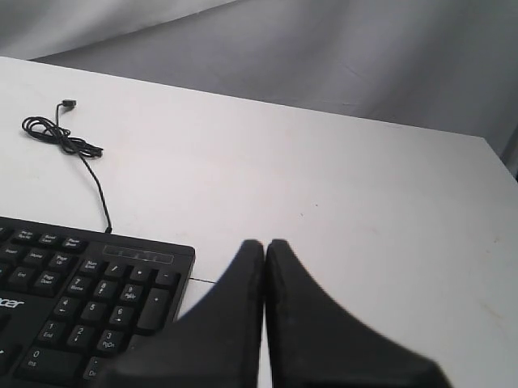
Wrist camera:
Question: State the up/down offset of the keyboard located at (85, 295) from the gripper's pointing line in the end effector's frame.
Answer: Down 10.5 cm

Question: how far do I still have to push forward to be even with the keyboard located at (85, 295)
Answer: Approximately 13.9 cm

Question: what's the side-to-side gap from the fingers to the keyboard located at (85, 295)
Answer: Left 12.3 cm

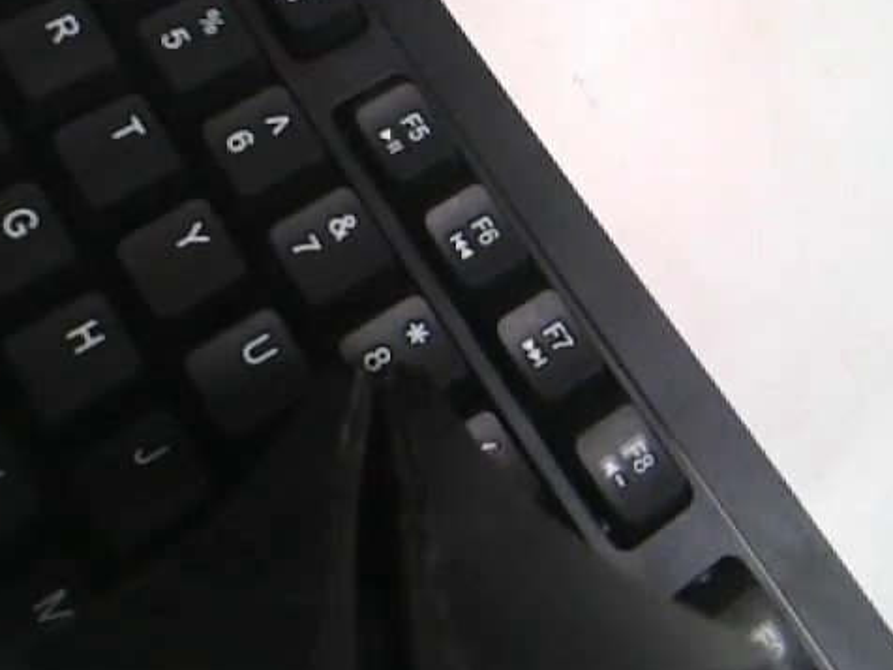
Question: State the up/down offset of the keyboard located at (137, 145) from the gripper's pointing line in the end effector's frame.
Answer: Up 3.7 cm

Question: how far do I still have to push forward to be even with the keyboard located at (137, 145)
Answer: Approximately 2.9 cm

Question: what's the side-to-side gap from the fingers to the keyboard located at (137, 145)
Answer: Left 3.3 cm

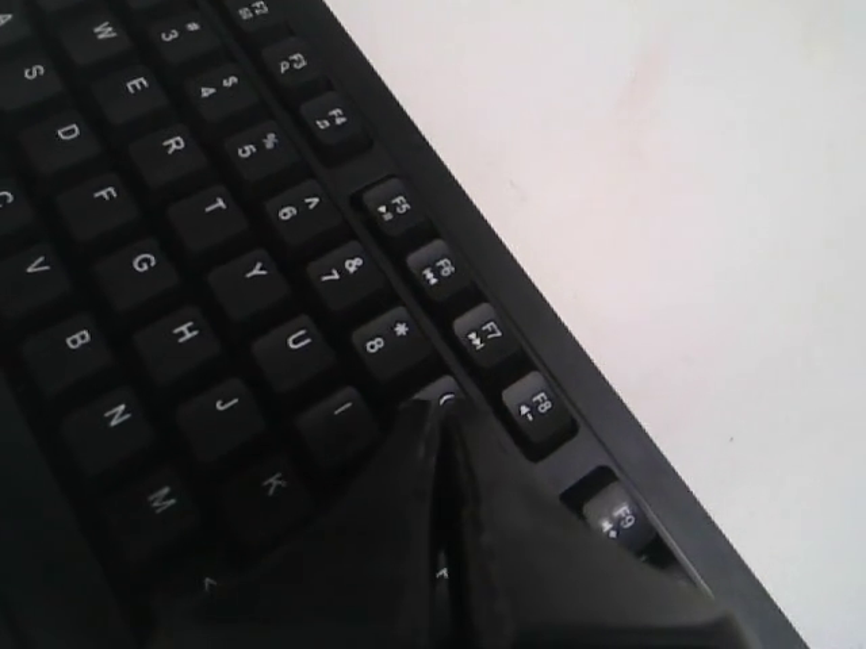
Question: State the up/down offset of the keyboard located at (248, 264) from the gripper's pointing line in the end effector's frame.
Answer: Up 2.8 cm

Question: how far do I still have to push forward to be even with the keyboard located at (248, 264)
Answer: Approximately 4.2 cm

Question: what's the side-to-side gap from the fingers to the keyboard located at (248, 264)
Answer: Left 4.2 cm

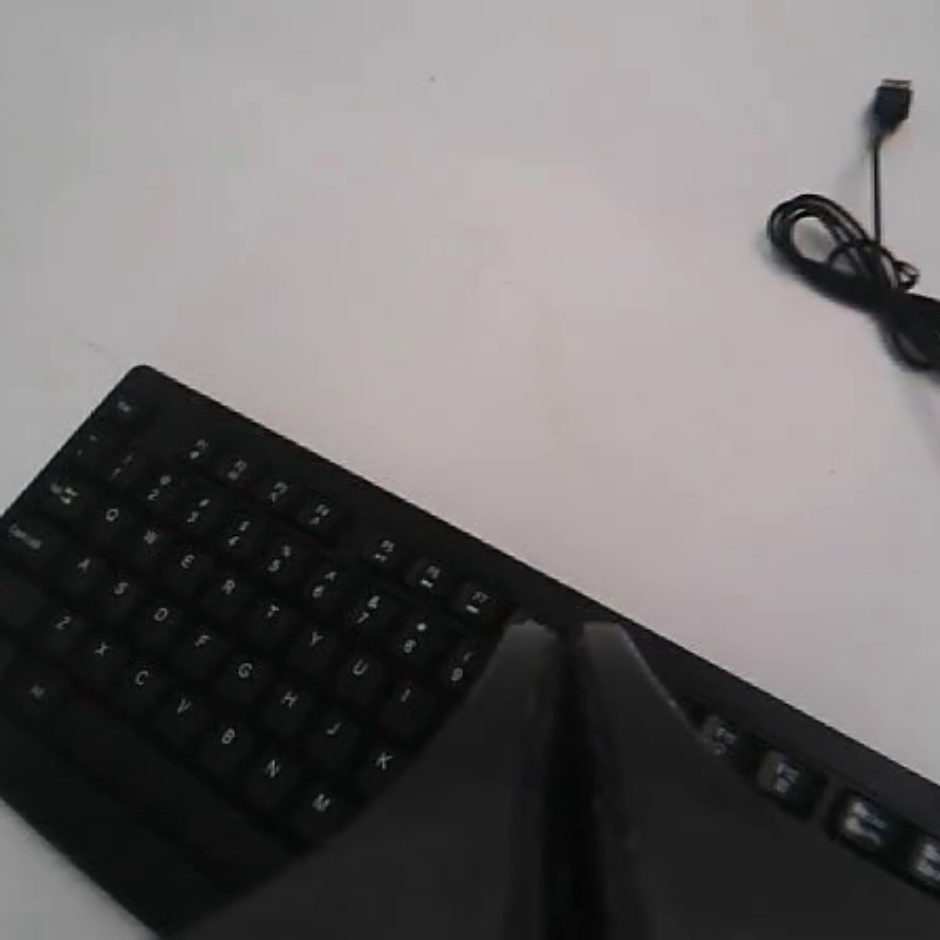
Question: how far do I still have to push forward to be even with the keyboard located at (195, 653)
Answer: Approximately 19.2 cm

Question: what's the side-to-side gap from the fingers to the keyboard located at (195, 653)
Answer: Left 11.2 cm

